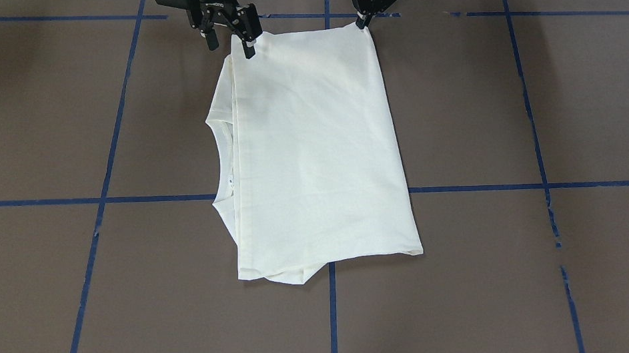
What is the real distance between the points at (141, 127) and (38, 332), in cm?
36.8
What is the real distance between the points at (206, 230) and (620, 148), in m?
0.790
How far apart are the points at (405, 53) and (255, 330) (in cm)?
59.6
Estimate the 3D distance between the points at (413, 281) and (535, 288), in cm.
20.7
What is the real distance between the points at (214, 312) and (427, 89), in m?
0.562
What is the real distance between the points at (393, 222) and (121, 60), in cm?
63.2
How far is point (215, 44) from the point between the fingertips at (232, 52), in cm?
3.9
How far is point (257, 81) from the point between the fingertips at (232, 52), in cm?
7.5
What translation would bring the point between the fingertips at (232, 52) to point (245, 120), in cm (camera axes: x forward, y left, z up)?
-0.2, -2.6, -13.0
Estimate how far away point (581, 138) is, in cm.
90.0
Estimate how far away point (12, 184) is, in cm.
81.5
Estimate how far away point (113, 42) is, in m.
0.949
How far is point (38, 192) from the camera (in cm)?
81.1
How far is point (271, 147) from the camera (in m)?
0.856
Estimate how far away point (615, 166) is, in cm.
88.0
